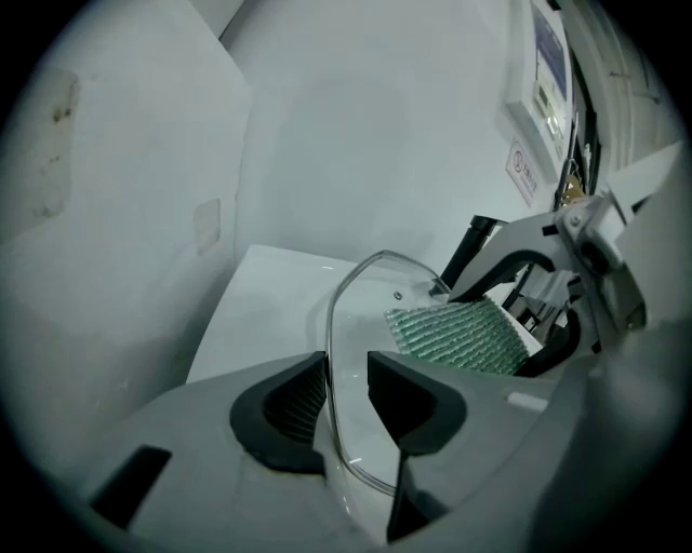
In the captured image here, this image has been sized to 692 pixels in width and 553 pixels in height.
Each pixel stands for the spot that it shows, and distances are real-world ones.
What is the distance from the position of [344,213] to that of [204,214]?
20.8 cm

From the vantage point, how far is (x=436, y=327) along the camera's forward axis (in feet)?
0.32

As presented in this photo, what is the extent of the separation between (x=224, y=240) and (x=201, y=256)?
6.4 centimetres

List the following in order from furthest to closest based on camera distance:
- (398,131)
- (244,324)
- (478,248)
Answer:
(478,248), (398,131), (244,324)

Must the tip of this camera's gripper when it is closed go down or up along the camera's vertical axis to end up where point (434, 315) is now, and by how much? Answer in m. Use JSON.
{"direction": "up", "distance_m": 0.023}

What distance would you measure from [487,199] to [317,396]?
20.00 inches

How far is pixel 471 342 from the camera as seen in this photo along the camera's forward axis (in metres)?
0.09

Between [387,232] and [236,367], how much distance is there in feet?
1.01

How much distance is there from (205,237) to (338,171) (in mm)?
211

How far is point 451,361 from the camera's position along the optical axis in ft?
0.27

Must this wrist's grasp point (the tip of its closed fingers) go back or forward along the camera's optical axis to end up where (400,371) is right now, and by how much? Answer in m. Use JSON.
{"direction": "back", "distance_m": 0.040}

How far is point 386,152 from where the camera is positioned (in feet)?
0.76

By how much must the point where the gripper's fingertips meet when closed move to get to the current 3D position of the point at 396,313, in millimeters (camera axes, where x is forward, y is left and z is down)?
(1, -28, -25)

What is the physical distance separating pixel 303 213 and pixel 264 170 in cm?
9.3

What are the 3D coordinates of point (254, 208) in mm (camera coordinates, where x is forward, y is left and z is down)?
(239, 150, -106)

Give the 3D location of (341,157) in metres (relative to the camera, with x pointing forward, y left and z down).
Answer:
(0.224, 0.007, -0.183)

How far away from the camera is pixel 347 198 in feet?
0.86

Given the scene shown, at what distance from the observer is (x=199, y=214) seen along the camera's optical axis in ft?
0.43

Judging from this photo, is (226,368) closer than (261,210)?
Yes

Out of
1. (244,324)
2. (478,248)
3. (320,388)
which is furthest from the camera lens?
(478,248)

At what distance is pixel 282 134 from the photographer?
189 mm

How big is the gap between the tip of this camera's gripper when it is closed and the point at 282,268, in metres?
0.15

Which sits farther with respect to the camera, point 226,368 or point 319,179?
point 319,179

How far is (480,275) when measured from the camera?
0.11 metres

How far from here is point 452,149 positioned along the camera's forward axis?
24.1 centimetres

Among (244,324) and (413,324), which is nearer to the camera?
(413,324)

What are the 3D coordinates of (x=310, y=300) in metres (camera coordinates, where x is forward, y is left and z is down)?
(0.194, 0.042, 0.033)
